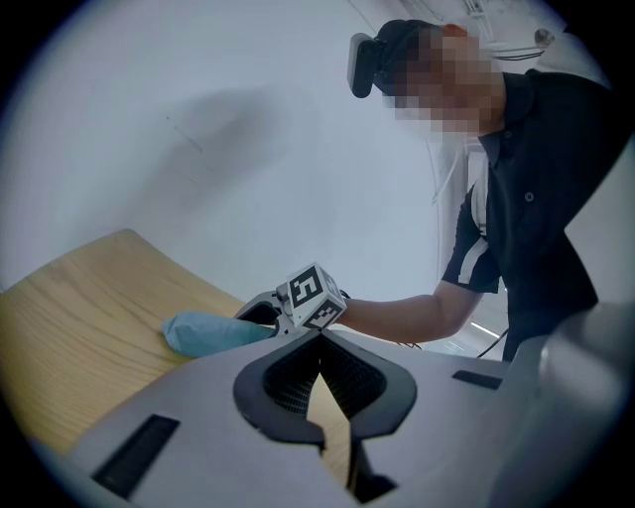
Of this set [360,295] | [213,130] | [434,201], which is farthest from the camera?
[434,201]

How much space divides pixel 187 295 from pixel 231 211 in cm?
23.7

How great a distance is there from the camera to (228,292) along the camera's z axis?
40.5 cm

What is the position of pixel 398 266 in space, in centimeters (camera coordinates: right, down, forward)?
(58.8, 9.2, 102.2)

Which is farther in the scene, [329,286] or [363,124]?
[363,124]

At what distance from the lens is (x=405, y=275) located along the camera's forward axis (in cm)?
117.4

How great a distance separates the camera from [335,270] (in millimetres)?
635

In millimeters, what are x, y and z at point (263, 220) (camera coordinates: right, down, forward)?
(-157, -95, 408)

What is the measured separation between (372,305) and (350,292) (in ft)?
1.62

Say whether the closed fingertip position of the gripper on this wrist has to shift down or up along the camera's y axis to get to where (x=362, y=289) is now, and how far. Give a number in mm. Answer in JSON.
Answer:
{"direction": "down", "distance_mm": 145}

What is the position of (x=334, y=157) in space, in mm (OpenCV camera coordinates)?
(58, -341, 471)

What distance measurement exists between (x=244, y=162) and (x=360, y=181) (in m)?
0.44

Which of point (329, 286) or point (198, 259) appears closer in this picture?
point (329, 286)

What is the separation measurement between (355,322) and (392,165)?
771 mm

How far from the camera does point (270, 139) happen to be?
340mm

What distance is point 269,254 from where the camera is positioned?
0.45m

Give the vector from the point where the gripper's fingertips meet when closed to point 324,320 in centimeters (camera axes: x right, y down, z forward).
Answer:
(0.2, 4.9, 10.7)

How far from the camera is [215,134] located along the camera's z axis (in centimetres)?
26.0

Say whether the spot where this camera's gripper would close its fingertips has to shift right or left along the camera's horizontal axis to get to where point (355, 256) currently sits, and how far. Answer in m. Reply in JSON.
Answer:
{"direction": "right", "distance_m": 0.166}

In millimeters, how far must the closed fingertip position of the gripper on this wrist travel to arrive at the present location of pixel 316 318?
101

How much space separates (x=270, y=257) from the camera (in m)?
0.45

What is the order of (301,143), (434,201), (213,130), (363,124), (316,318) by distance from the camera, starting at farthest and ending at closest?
(434,201) > (363,124) > (301,143) > (213,130) > (316,318)

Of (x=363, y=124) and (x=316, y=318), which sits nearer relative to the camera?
(x=316, y=318)

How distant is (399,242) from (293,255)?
75.6 cm

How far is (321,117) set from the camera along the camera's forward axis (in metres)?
0.39

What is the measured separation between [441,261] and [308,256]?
8.263 feet

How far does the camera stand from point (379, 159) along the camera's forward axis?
1.957 ft
